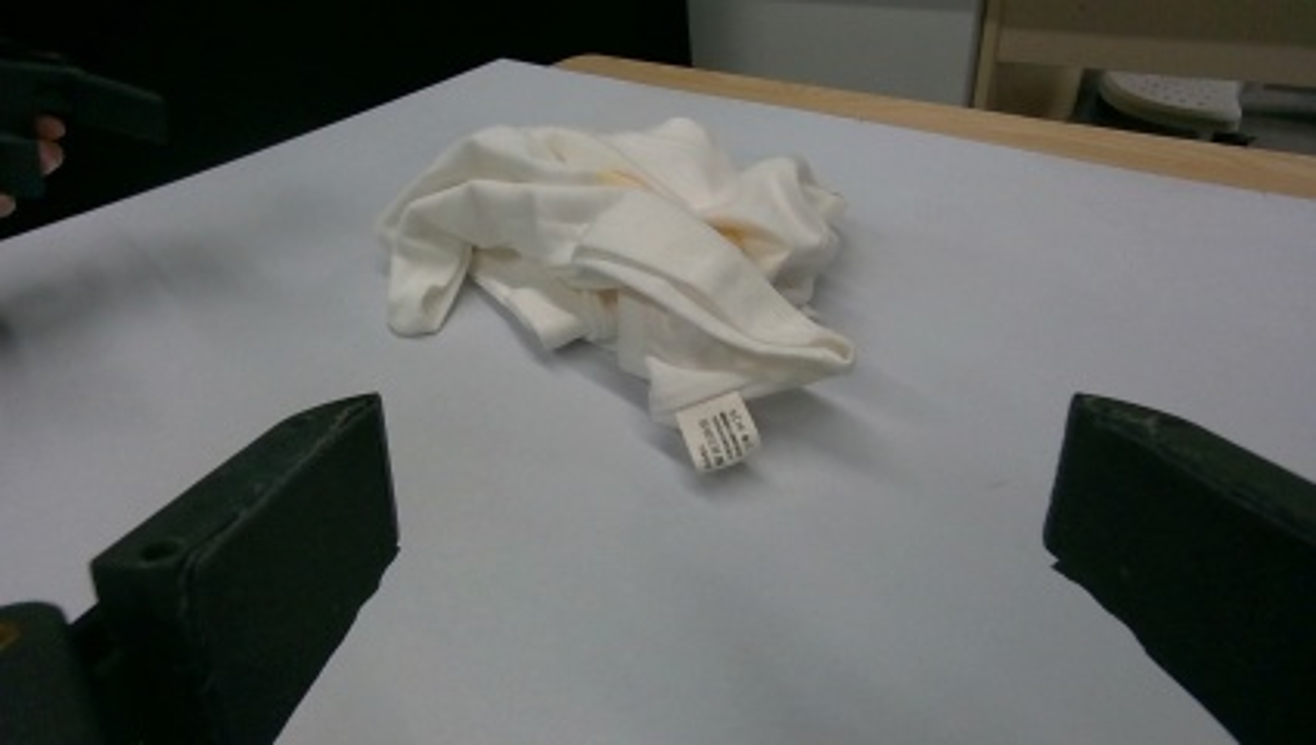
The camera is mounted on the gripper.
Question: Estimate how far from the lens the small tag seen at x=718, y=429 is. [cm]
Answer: 20.6

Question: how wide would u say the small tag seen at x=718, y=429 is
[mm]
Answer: 22

